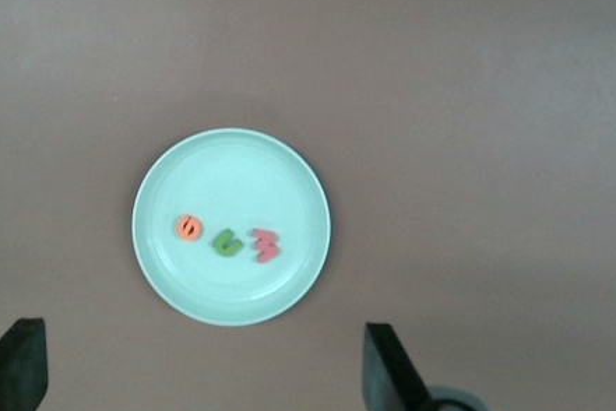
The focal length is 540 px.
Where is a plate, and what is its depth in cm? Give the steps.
Position in the image: (239, 181)
Endpoints: (133, 227), (330, 227)
Size in the image = 330 − 133 = 197 px
Real size ≈ 19.8 cm
Depth = focal length × real size / size in the image = 540 × 19.8 / 197 = 54.3 cm
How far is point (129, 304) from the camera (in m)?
0.57
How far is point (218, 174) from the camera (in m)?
0.56
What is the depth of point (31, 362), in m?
0.14
